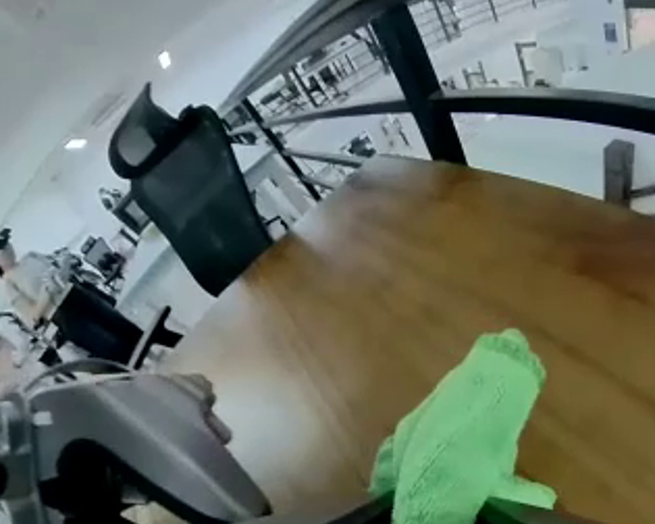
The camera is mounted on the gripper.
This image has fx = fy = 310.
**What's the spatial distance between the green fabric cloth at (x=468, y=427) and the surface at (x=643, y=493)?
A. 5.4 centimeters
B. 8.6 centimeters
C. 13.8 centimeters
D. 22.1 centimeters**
C

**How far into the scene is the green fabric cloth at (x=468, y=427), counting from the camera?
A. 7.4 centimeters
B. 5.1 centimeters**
A

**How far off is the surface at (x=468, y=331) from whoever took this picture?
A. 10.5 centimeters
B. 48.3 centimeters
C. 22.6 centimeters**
C

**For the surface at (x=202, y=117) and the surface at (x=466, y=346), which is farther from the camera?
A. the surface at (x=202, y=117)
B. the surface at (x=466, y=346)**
A

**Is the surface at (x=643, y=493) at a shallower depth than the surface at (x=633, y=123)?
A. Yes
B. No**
A

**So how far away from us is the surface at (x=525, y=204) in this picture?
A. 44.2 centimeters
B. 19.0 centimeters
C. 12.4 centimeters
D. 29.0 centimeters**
D

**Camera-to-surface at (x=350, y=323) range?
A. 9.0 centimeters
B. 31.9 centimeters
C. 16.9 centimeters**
B

